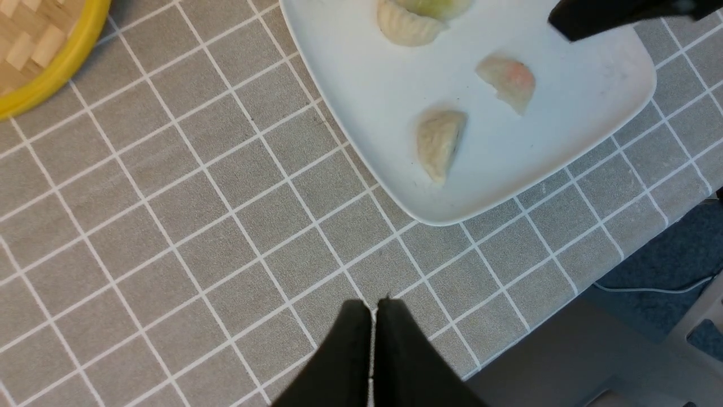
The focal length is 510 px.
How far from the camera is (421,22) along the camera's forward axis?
0.372 meters

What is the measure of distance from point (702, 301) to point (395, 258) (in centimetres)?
38.3

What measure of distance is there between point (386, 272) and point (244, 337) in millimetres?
112

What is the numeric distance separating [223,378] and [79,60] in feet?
0.797

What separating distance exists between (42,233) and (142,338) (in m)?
0.102

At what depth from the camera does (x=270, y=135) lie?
1.254ft

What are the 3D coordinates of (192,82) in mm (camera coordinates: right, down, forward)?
(-127, -95, 380)

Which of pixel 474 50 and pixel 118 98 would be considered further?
pixel 474 50

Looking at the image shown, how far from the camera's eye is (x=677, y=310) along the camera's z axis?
3.904 ft

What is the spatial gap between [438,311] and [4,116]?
1.111 ft

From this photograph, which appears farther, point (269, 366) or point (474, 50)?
point (474, 50)

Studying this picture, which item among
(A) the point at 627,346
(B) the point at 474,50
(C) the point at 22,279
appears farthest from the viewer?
(A) the point at 627,346

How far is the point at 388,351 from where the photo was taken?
9.1 centimetres

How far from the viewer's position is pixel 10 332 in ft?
1.148

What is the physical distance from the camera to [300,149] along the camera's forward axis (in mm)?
383

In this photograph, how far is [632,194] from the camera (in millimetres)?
410

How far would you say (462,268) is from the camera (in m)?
0.389

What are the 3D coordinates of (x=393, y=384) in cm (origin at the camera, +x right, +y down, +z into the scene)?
(0.5, 2.8, 8.2)

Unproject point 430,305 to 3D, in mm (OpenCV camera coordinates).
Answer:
(50, 72, 383)

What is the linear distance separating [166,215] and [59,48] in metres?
0.135

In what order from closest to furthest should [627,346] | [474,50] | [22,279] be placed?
[22,279] → [474,50] → [627,346]

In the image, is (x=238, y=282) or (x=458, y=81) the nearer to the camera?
(x=238, y=282)

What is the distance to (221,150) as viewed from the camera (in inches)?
14.85
